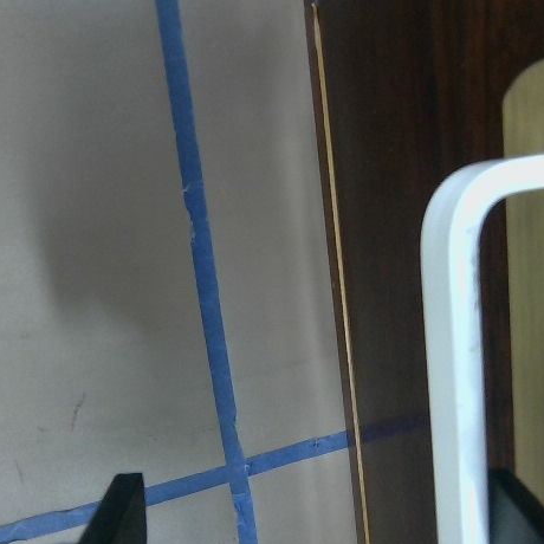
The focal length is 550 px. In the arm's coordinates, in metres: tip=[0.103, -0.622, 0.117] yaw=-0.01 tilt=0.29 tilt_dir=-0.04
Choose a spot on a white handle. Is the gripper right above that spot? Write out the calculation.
White handle: at (460, 204)
Where the gripper would land: (221, 372)
Error right in the image ≈ 0.025 m
Error up in the image ≈ 0.079 m
Image right, in the arm's axes = (cos(yaw), sin(yaw)) = (cos(-0.01), sin(-0.01)) = (1.000, -0.010)
Image up, in the arm's axes = (-sin(yaw), cos(yaw)) = (0.010, 1.000)
Move = error right × image right + error up × image up = 0.025 × (1.000, -0.010) + 0.079 × (0.010, 1.000) = (0.026, 0.079) m
New position = tip + move = (0.103, -0.622) + (0.026, 0.079) = (0.129, -0.543) m
Distance to move = √(0.026² + 0.079²) = 0.083 m
Lined up (within 0.02 m)? 0.083 ≥ 0.02, so no
